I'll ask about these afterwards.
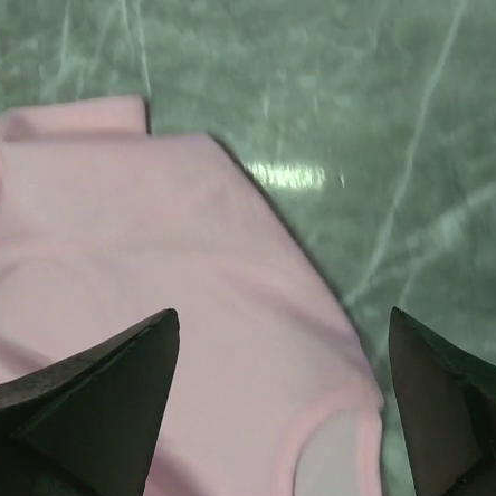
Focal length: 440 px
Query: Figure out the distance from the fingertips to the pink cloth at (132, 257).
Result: Distance is 134 mm.
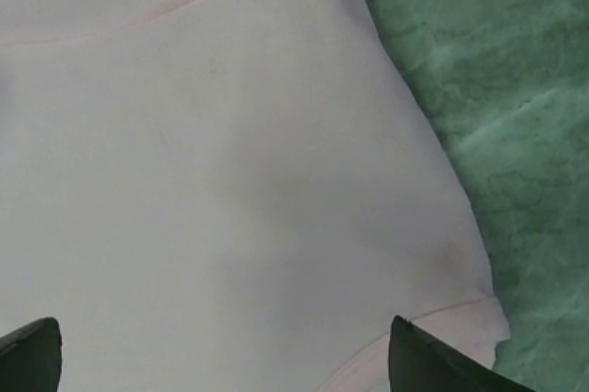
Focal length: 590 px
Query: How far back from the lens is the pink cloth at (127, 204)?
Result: That's 222 mm.
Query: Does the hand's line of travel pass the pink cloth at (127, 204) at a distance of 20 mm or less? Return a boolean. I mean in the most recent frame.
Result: false
